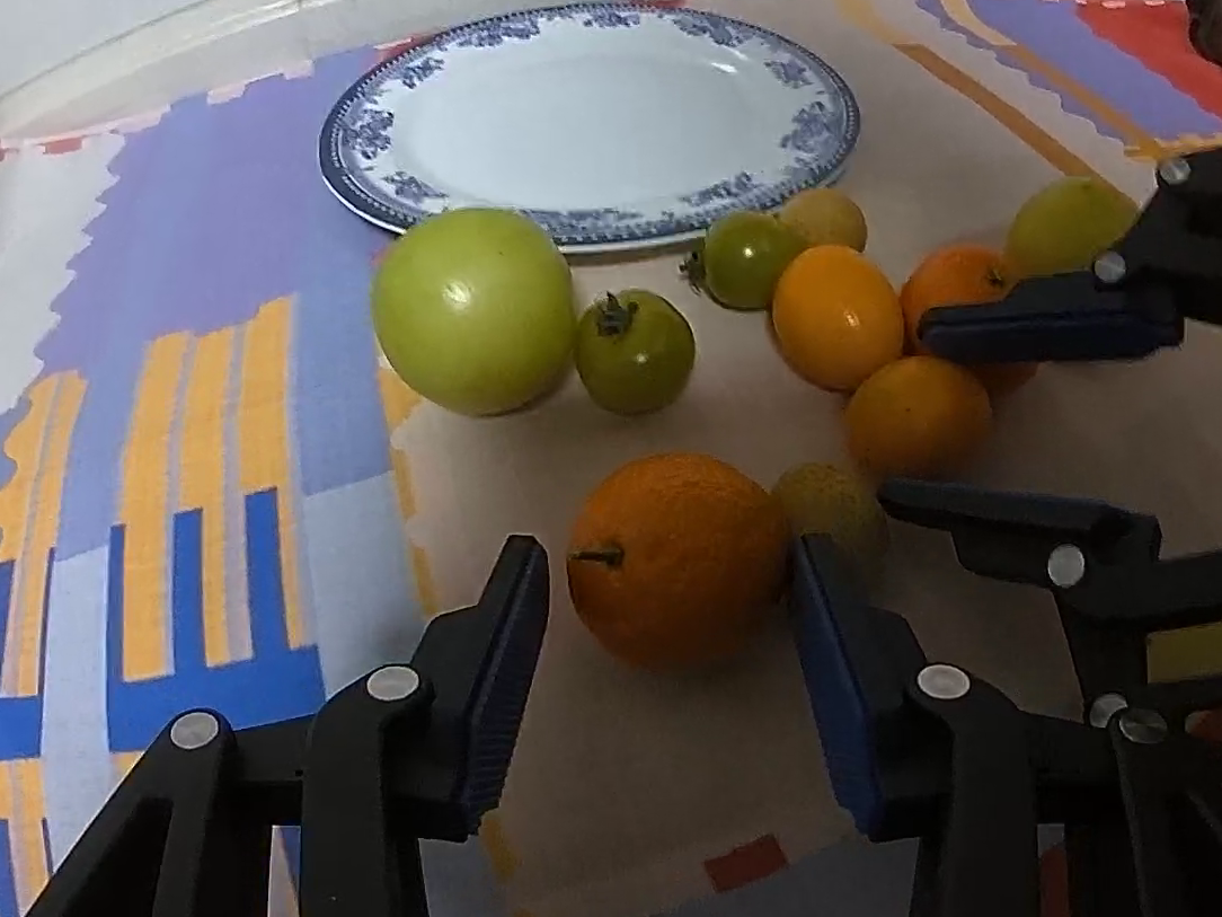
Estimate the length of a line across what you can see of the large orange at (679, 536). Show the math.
Physical size: about 3.9 cm
Opposite edges: (660, 672), (691, 454)
Size in the image = sqrt((691 - 660)^2 + (672 - 454)^2) = 220 px
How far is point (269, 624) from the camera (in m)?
0.132
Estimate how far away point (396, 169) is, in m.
0.234
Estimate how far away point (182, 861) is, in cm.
4.1
